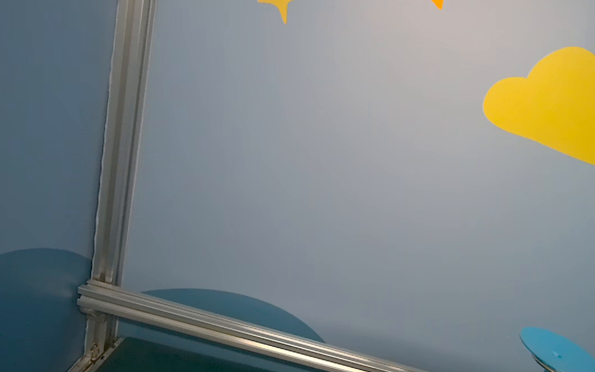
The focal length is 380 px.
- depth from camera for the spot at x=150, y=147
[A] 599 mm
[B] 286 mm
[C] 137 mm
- [A]
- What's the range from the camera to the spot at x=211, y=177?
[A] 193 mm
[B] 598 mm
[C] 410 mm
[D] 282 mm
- [B]
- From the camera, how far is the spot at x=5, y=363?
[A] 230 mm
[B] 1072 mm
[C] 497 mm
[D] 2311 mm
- [C]
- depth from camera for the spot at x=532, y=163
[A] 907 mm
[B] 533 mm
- [B]
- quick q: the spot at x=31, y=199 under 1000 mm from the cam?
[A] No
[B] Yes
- [B]
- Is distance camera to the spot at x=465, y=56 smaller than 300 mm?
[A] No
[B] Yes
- [A]
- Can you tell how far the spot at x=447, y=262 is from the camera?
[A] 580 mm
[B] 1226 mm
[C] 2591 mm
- [A]
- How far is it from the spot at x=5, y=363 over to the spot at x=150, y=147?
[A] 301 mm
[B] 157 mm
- [A]
